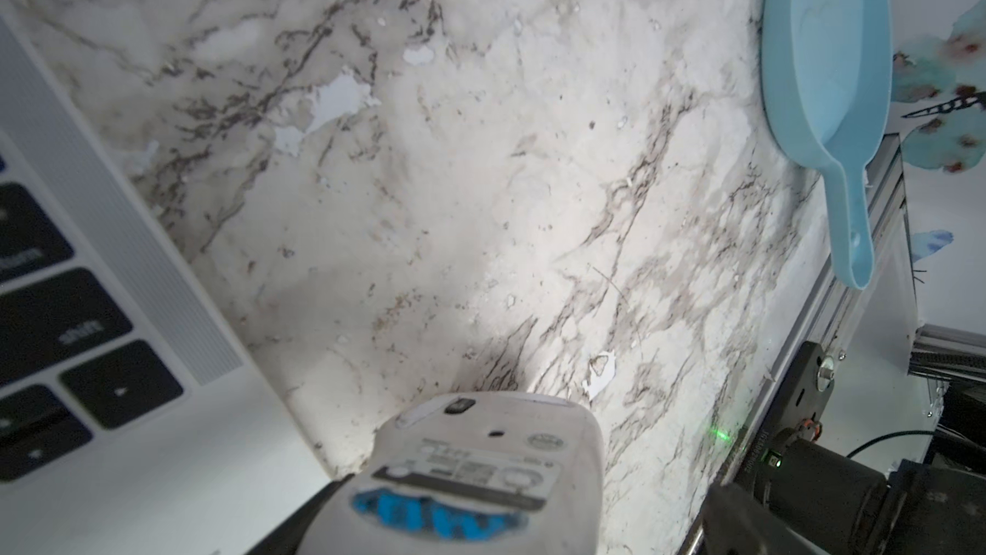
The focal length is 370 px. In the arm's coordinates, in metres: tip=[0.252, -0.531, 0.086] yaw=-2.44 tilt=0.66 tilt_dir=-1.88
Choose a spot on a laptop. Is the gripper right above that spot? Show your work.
Laptop: at (159, 462)
Spot straight below the gripper: (443, 406)
Offset right in the image ≈ -0.082 m
Offset up in the image ≈ 0.007 m (measured parallel to the ground, though from here the point appears below the landing spot)
Image right, in the arm's axes = (cos(yaw), sin(yaw)) = (cos(-2.44), sin(-2.44)) = (-0.764, -0.645)
Image up, in the arm's axes = (-sin(yaw), cos(yaw)) = (0.645, -0.764)
Move = offset right × image right + offset up × image up = -0.082 × (-0.764, -0.645) + 0.007 × (0.645, -0.764) = (0.067, 0.048) m
Goal = tip + move = (0.252, -0.531) + (0.067, 0.048) = (0.319, -0.483) m
Length of the move = √(0.067² + 0.048²) = 0.082 m
Lined up (within 0.02 m)? 0.082 ≥ 0.02, so no
